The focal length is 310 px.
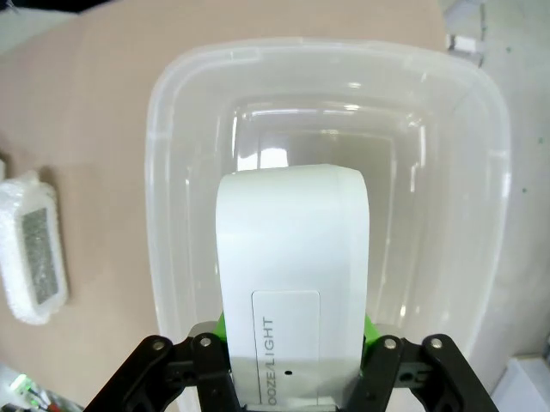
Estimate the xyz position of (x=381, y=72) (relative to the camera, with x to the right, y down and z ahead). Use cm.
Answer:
(6.2, -8.2, 16.4)

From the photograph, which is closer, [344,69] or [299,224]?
[299,224]

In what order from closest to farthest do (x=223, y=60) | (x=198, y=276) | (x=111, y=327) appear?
(x=223, y=60) → (x=198, y=276) → (x=111, y=327)

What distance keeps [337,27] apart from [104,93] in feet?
0.76

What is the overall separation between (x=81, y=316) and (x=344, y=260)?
0.40m

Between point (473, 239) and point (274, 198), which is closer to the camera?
point (274, 198)

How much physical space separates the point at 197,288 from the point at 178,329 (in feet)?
0.12

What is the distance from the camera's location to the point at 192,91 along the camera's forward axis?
0.570 ft

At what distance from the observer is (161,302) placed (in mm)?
191

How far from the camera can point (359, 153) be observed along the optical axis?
0.820 feet

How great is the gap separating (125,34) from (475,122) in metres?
0.31

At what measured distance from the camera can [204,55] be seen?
0.15 meters

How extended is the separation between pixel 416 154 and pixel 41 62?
425 mm

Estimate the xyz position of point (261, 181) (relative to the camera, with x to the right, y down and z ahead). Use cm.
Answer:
(-0.4, -0.9, 8.8)

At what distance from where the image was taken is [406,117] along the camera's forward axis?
0.775 ft

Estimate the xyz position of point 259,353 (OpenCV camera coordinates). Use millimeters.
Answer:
(-5, 44, 90)

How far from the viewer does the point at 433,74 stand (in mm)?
147

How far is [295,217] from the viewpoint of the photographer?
83 millimetres

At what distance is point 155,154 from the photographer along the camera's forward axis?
0.17 meters

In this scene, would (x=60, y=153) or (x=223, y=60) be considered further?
(x=60, y=153)

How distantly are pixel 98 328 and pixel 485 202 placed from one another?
0.43 meters

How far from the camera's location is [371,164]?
25.1 centimetres

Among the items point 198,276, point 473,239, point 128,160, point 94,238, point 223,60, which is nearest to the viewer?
point 223,60
